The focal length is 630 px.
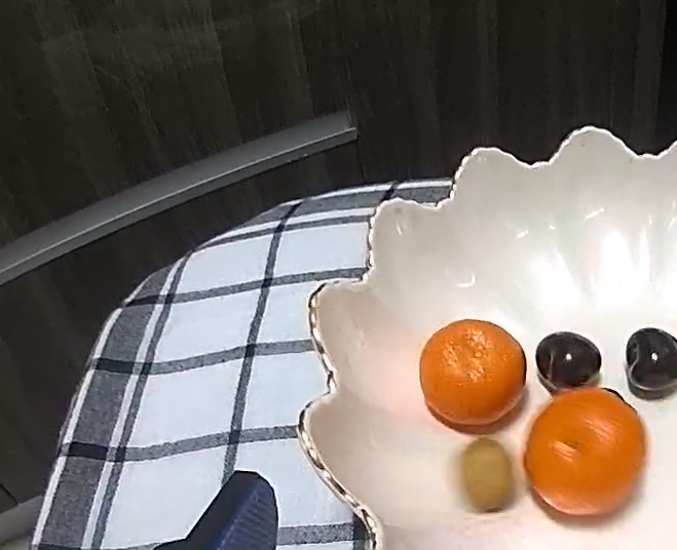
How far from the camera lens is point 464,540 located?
21.1cm

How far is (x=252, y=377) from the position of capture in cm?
31.5

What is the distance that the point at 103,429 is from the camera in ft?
0.991

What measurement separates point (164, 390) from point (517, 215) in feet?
0.666

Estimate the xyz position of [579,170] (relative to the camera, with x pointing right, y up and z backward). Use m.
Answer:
(0.124, 0.056, -0.309)

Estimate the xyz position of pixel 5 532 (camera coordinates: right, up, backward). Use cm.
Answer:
(-51.9, -35.9, -79.2)

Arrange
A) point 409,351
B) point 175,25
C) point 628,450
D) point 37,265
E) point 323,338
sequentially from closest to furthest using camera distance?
point 628,450 < point 323,338 < point 409,351 < point 175,25 < point 37,265

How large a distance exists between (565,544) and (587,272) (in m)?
0.149

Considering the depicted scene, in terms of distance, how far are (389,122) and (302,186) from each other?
11.8 centimetres

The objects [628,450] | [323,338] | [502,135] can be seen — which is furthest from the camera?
[502,135]

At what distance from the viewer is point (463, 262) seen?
0.300 metres

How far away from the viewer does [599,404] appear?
0.209m

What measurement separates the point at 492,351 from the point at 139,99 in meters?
0.461

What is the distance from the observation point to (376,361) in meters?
0.257

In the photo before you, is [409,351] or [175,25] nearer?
[409,351]

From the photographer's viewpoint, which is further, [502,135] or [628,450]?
[502,135]

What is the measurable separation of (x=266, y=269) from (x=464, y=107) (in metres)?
0.417

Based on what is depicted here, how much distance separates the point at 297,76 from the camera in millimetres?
618

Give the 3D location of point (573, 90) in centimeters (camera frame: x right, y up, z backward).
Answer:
(28.9, 23.9, -73.8)

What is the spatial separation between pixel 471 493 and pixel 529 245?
0.137 meters

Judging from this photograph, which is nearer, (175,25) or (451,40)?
(175,25)

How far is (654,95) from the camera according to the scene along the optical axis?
74.0cm

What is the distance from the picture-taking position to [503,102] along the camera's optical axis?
71.6 centimetres
